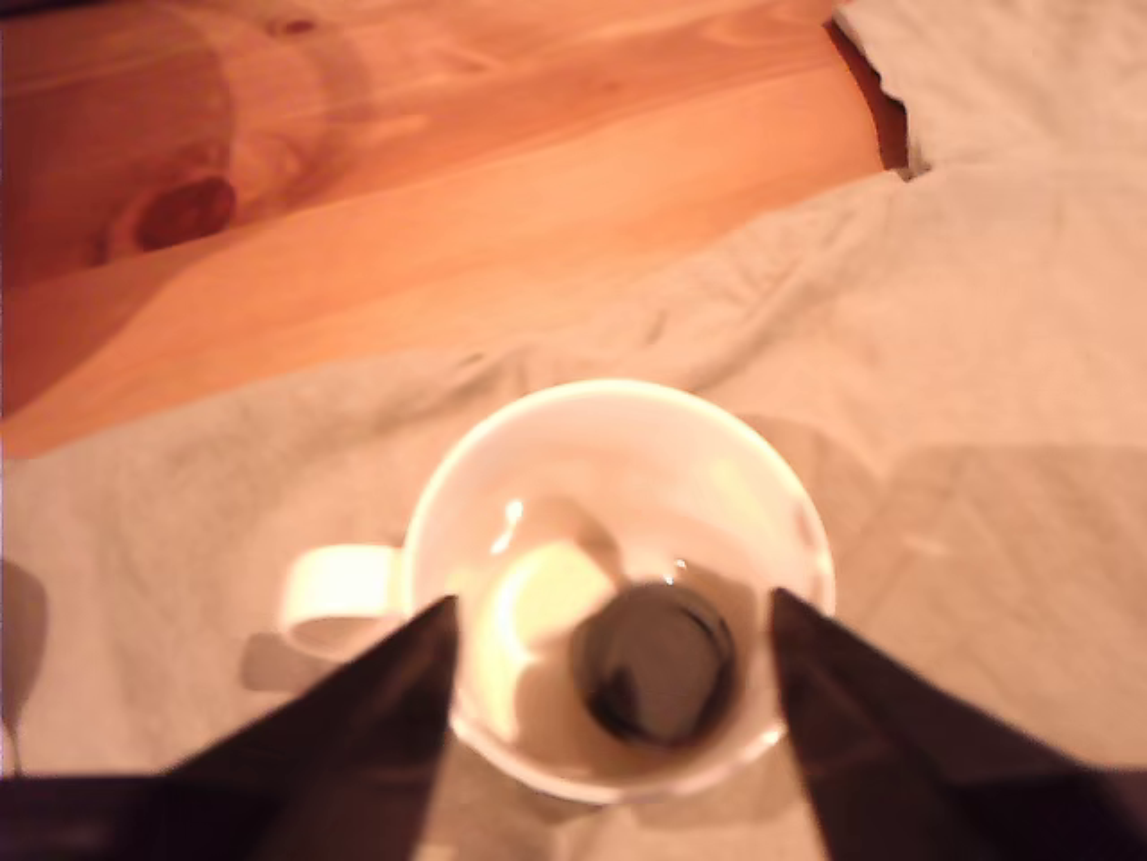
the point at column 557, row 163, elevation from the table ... 0.000 m
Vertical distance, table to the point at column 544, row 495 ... 0.055 m
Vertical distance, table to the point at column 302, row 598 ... 0.064 m
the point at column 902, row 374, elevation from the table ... 0.000 m
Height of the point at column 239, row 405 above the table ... 0.016 m
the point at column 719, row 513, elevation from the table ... 0.068 m
